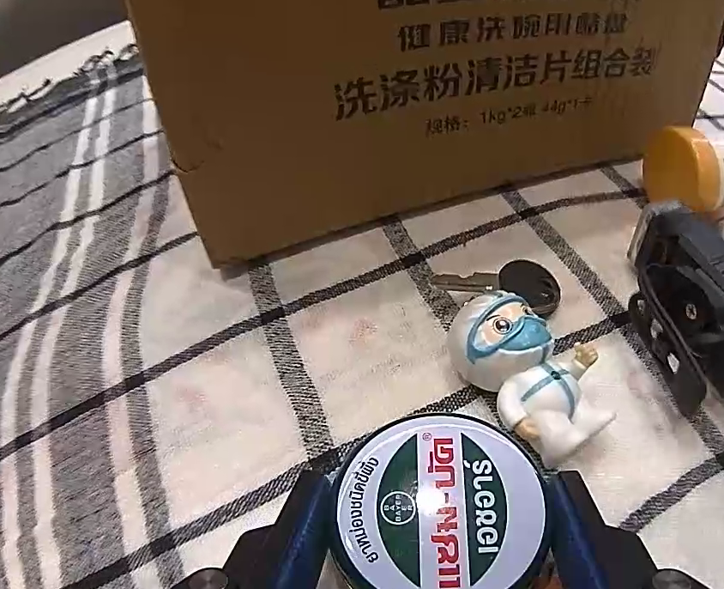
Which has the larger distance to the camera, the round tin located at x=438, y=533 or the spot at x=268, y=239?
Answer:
The spot at x=268, y=239.
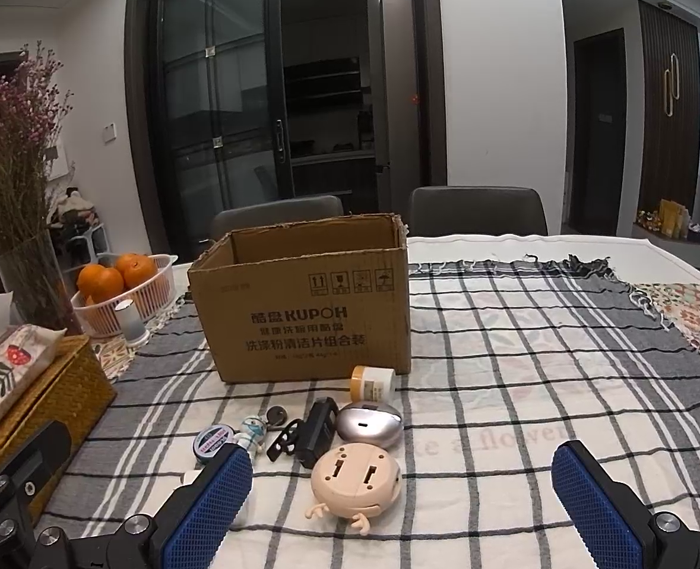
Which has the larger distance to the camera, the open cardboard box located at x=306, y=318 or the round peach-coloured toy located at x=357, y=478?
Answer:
The open cardboard box.
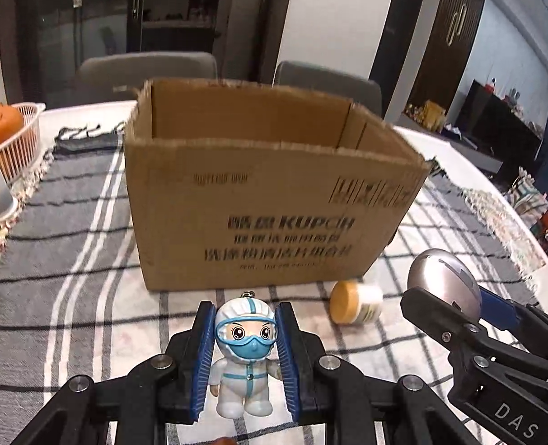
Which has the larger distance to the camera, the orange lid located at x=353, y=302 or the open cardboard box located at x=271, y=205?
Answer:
The orange lid.
